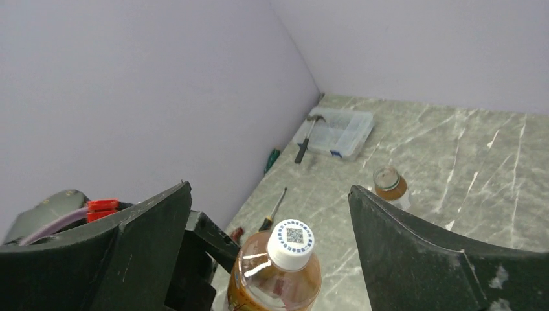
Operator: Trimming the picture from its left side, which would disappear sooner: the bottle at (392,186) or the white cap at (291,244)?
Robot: the white cap
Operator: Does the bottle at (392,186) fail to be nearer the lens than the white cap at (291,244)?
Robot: yes
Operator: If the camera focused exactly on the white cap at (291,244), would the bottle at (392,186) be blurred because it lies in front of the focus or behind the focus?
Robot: behind the focus
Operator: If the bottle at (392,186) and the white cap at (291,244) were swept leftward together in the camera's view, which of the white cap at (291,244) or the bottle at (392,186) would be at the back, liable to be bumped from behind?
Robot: the bottle
